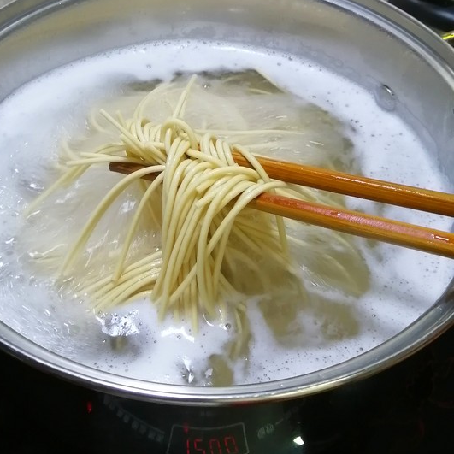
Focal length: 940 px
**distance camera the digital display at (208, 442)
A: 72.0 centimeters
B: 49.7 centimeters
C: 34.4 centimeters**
B

